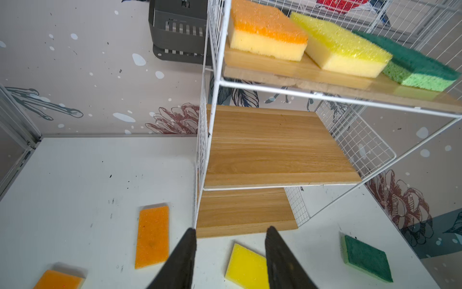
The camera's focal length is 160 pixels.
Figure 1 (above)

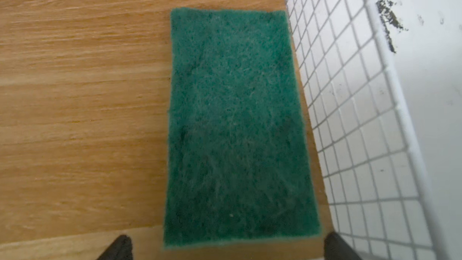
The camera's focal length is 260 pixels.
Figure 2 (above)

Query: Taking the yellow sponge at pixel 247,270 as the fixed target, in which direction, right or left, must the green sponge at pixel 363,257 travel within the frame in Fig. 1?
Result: left
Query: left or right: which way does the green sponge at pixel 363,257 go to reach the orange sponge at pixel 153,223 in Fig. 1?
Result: left
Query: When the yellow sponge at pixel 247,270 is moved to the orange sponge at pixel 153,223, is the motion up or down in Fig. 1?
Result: up
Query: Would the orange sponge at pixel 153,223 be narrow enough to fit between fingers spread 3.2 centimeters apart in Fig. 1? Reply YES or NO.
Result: NO
